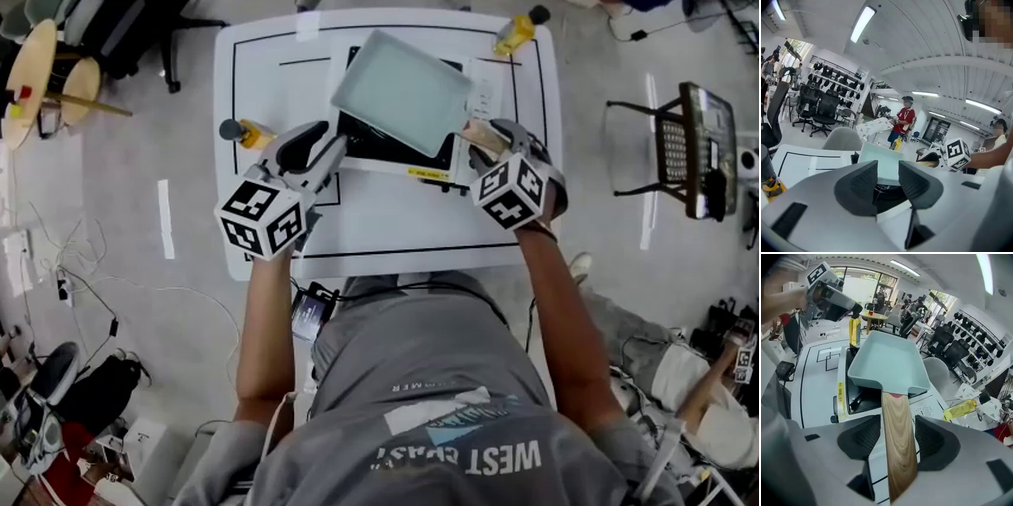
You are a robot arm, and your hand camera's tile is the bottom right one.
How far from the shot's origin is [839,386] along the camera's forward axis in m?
0.17

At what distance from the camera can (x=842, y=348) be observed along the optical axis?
0.24 meters

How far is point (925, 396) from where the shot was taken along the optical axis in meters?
0.20

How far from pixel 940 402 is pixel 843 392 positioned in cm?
40.2

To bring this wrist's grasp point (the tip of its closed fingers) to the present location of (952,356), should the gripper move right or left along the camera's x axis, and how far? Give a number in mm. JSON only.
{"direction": "right", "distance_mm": 1674}

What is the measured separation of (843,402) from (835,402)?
2.0cm

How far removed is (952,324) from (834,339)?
3212 millimetres

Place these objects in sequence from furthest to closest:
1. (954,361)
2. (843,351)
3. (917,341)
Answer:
(917,341)
(954,361)
(843,351)

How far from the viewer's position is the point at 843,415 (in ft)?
0.44

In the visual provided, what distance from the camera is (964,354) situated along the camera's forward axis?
118.0cm

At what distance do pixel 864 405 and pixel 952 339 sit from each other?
219.6cm

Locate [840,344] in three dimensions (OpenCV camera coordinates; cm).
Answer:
(-27.2, -20.2, 37.8)

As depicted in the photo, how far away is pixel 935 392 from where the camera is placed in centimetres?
33.7

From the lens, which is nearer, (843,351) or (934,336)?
(843,351)

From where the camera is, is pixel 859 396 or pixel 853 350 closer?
pixel 859 396

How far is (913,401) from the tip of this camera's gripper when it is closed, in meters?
0.10

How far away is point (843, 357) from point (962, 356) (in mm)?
2270

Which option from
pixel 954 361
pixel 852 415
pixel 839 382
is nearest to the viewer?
pixel 852 415

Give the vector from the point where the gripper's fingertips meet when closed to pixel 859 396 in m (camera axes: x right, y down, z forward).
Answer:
(-0.067, -0.017, 0.049)

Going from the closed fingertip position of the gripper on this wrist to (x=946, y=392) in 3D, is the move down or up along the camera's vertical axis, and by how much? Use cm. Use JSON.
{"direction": "down", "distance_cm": 26.1}

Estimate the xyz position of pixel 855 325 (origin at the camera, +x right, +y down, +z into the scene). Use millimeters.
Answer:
(-150, -244, 287)

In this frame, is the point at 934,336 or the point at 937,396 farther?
the point at 934,336

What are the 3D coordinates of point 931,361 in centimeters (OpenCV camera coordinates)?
(41.0, -17.0, 60.5)

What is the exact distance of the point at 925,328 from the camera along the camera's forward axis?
1.78 m

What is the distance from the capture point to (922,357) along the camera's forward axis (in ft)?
6.77

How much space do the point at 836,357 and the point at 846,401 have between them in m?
0.28

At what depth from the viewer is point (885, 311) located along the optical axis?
1.72 meters
